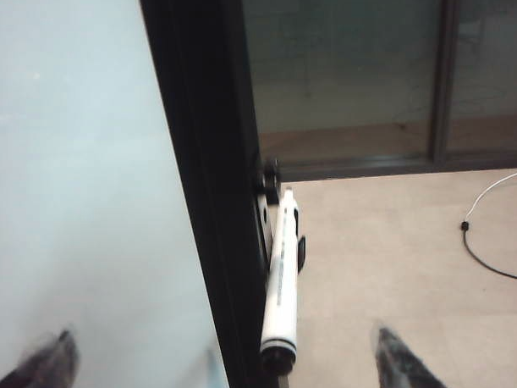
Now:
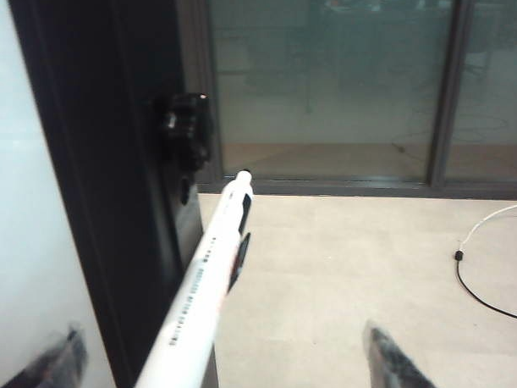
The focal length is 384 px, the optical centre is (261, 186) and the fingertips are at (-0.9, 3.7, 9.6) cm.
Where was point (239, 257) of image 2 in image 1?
[299, 253]
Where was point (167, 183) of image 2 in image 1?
[260, 213]
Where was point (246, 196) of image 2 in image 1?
[295, 209]
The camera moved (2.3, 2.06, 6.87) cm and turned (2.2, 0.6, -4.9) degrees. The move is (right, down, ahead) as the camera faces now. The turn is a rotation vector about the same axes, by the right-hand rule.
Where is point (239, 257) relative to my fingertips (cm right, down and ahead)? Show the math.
Match in image 1: (299, 253)
Lens distortion: small
With the camera's turn undone = (299, 253) rotated by (-2.2, -0.6, 4.9) degrees = (289, 271)
Parallax in x = 289 − 239 = 50 px
Pixels from centre = 289 − 261 = 28 px
Depth = (focal length × move right − pixels from centre × move ahead) / parallax = (384 × 2.3 − 28 × 6.87) / 50 = (883.2 − 192.36) / 50 = 690.84 / 50 = 13.8 cm
Right of the camera = (x − centre x) × depth / focal length = (239 − 261) × 13.8 / 384 = -0.8 cm
Down from the camera = (y − centre y) × depth / focal length = (257 − 186) × 13.8 / 384 = 2.6 cm
From the fingertips = (right, down, depth) − fingertips = (-0.8, 2.6, 13.8) − (-0.9, 3.7, 9.6) = (0.1, -1.1, 4.2) cm
If I closed now, would that point be between the fingertips? no
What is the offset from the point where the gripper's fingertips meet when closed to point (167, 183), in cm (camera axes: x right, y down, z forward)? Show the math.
Match in image 1: (260, 213)
Lens distortion: small
With the camera's turn undone = (260, 213) rotated by (-2.2, -0.6, 4.9) degrees = (253, 227)
Parallax in x = 253 − 167 = 86 px
Pixels from centre = 253 − 261 = -8 px
Depth = (focal length × move right − pixels from centre × move ahead) / parallax = (384 × 2.3 − (-8) × 6.87) / 86 = (883.2 − (-54.96)) / 86 = 938.16 / 86 = 10.9 cm
Right of the camera = (x − centre x) × depth / focal length = (167 − 261) × 10.9 / 384 = -2.7 cm
Down from the camera = (y − centre y) × depth / focal length = (183 − 186) × 10.9 / 384 = -0.1 cm
From the fingertips = (right, down, depth) − fingertips = (-2.7, -0.1, 10.9) − (-0.9, 3.7, 9.6) = (-1.8, -3.8, 1.3) cm
If I closed now, would that point be between the fingertips? no
